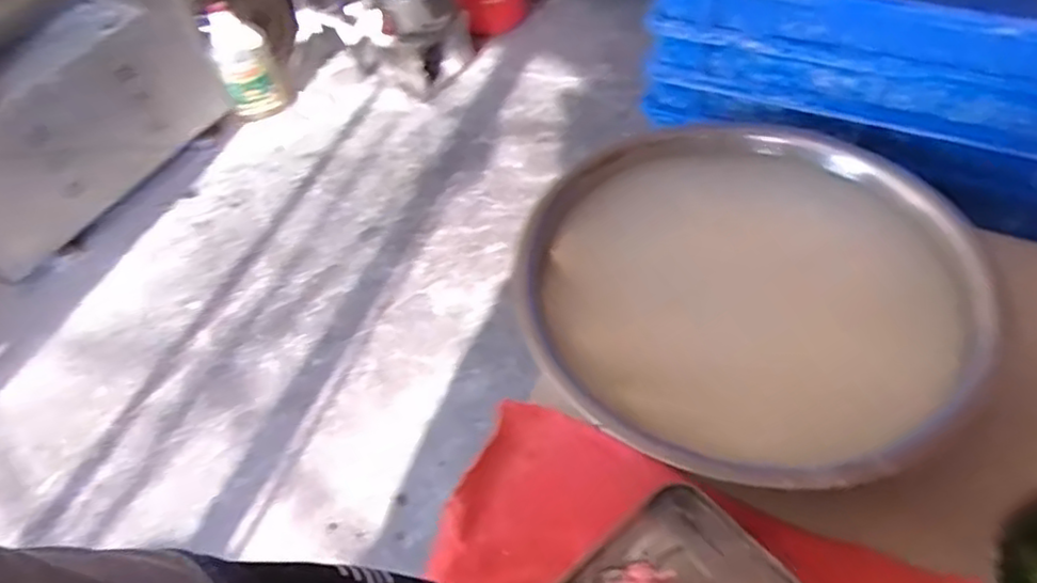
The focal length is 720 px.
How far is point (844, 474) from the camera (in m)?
0.553
